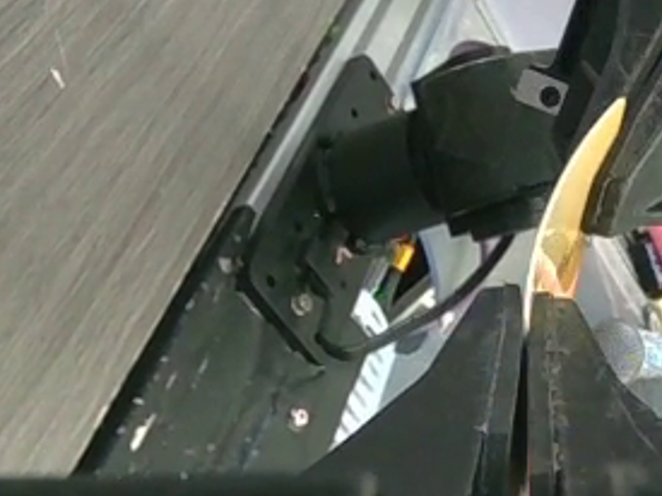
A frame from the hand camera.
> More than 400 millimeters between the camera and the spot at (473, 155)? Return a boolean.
True
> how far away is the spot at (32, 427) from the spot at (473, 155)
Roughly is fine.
Around 217 millimeters.
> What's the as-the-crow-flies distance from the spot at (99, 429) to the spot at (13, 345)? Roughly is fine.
Around 48 millimeters.
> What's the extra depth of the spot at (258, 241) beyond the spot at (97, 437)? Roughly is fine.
Around 89 millimeters.
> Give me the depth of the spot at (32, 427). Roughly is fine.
Around 397 millimeters.
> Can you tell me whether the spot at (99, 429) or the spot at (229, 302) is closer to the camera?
The spot at (99, 429).
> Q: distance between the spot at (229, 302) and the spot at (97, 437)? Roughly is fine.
Around 96 millimeters.
